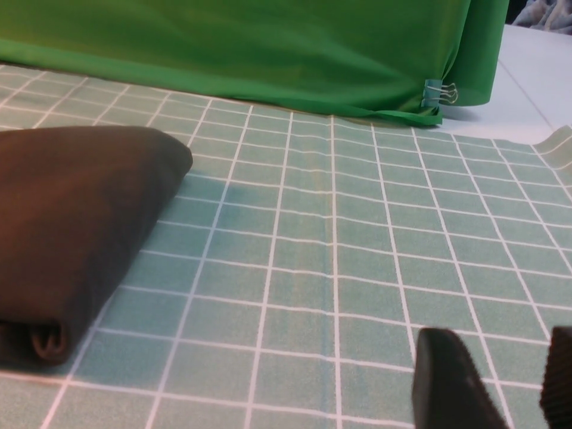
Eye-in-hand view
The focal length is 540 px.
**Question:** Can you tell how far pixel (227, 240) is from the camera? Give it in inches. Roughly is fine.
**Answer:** 16 inches from the camera.

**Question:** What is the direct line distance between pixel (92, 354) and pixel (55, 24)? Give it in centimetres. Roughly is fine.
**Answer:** roughly 48 centimetres

